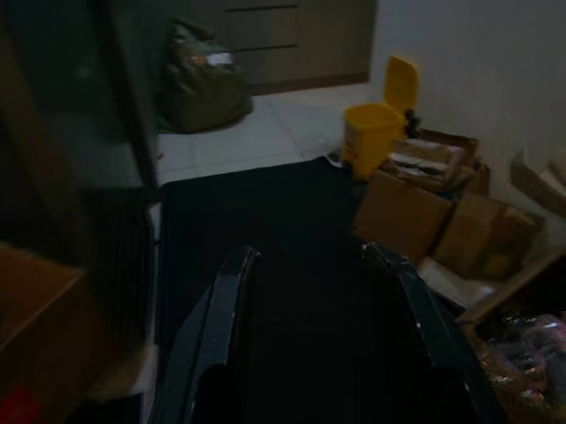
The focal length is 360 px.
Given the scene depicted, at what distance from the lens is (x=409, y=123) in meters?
1.18

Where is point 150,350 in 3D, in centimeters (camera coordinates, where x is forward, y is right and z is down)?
(96.3, -36.1, 37.6)

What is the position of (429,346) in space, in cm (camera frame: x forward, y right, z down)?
(7.0, 2.8, 2.7)

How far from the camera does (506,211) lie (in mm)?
893

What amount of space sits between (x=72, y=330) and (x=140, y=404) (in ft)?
1.68

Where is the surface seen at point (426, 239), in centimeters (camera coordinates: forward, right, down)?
(101.9, 39.9, 8.5)

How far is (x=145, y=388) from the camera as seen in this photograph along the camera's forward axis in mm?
880

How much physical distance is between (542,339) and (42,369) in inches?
27.74

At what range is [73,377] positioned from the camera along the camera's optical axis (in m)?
0.47

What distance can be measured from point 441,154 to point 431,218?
18.7 cm

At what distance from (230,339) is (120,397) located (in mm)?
979

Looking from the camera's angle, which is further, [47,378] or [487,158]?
[487,158]

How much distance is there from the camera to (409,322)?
0.254ft

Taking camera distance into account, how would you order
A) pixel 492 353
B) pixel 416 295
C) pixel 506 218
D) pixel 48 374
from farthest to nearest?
pixel 506 218, pixel 492 353, pixel 48 374, pixel 416 295

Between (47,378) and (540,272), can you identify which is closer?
(47,378)

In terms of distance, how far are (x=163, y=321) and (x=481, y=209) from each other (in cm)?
92.1

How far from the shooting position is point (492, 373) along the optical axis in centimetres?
55.6

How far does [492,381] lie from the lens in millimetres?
556

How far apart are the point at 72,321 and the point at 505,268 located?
995 mm

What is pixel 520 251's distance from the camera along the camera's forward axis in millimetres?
946

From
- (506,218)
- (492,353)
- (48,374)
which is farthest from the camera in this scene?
(506,218)

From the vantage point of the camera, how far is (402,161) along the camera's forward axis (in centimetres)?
107.6
